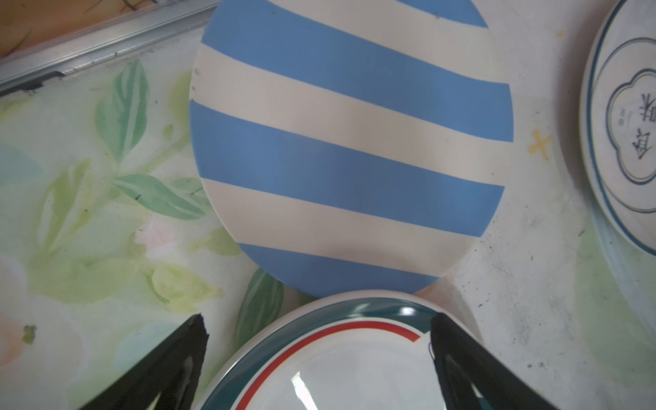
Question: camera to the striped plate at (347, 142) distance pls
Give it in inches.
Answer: 5.6 inches

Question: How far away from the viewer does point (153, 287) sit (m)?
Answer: 0.126 metres

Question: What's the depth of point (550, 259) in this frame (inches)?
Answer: 7.1 inches

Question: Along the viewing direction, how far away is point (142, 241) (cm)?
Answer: 12.5 centimetres

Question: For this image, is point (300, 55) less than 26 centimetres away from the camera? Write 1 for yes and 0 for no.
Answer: 1

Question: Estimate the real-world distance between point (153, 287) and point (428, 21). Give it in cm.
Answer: 22.5 centimetres

